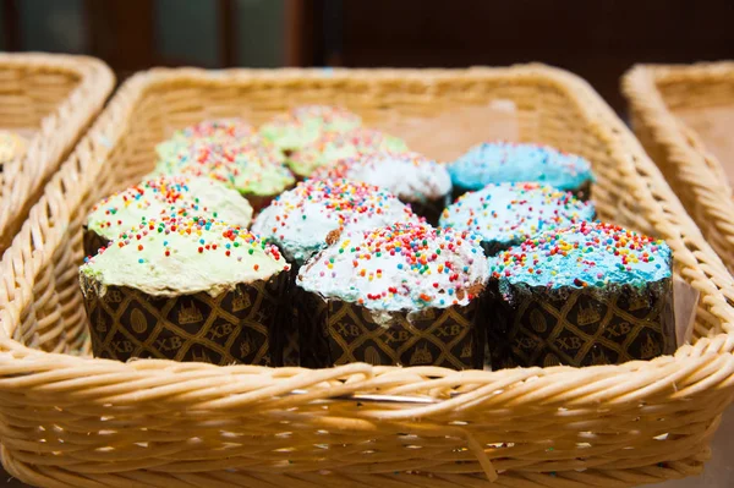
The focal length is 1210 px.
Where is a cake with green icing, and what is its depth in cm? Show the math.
Position in the image: (187, 292)
Endpoints: (82, 288), (280, 297)
Apparent span = √((280 − 82)² + (297 − 288)²) = 198 px
True span ≈ 9.2 cm
Depth = focal length × true span / apparent span = 1210 × 9.2 / 198 = 56.2 cm
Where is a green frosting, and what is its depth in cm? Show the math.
Position in the image: (182, 257)
Endpoints: (80, 269), (278, 255)
Apparent span = √((278 − 80)² + (269 − 255)²) = 198 px
True span ≈ 9.3 cm
Depth = focal length × true span / apparent span = 1210 × 9.3 / 198 = 56.8 cm
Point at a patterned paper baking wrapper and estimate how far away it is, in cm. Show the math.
Position in the image: (189, 324)
Endpoints: (91, 322), (281, 324)
Apparent span = √((281 − 91)² + (324 − 322)²) = 190 px
True span ≈ 8.8 cm
Depth = focal length × true span / apparent span = 1210 × 8.8 / 190 = 56.0 cm
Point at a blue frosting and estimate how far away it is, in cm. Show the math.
Position in the image: (585, 258)
Endpoints: (491, 263), (670, 255)
Apparent span = √((670 − 491)² + (263 − 255)²) = 179 px
True span ≈ 8.5 cm
Depth = focal length × true span / apparent span = 1210 × 8.5 / 179 = 57.5 cm
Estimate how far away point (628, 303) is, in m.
0.55
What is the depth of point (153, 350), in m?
0.56
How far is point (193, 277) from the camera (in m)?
0.56
